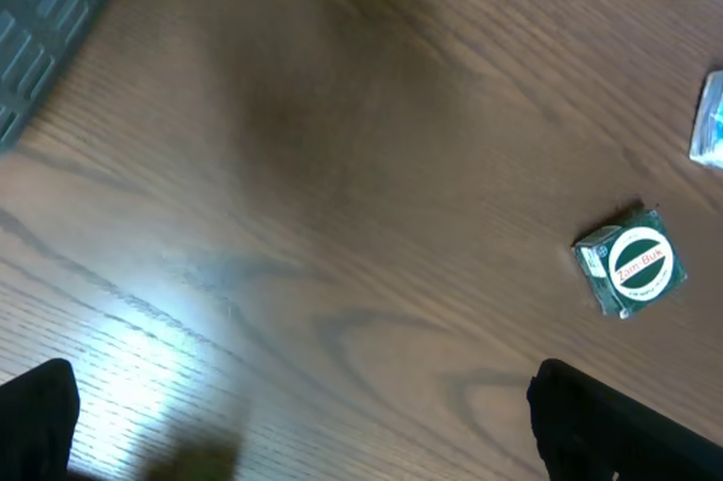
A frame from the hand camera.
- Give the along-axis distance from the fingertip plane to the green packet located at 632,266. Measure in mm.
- 231 mm.
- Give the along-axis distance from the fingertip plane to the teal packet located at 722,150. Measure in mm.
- 282 mm.
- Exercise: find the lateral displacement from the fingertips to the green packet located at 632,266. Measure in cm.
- 25.2 cm to the right.
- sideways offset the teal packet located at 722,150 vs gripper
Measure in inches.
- 13.0 in to the right.
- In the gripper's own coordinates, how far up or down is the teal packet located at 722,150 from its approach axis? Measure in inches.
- 1.5 in down.
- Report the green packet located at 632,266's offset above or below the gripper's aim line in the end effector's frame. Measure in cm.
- 11.3 cm down.
